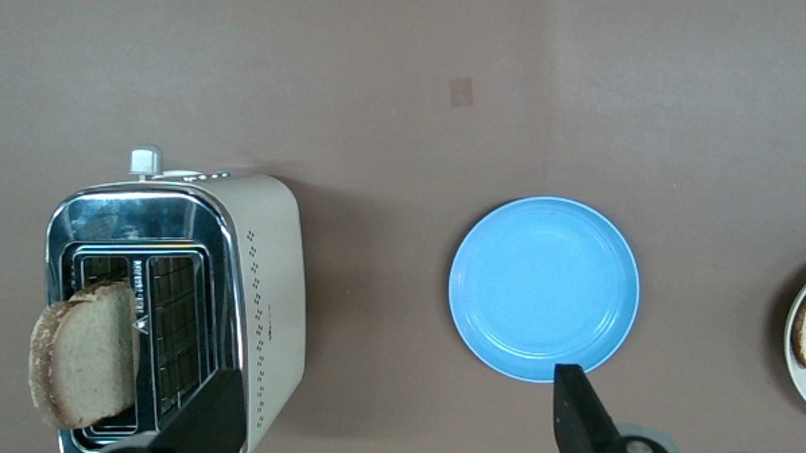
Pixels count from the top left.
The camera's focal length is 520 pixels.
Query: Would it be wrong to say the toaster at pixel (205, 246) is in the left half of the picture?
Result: no
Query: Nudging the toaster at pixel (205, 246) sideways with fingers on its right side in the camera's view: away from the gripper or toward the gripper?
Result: away from the gripper
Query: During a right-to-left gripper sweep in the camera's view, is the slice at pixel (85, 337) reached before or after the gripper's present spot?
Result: after
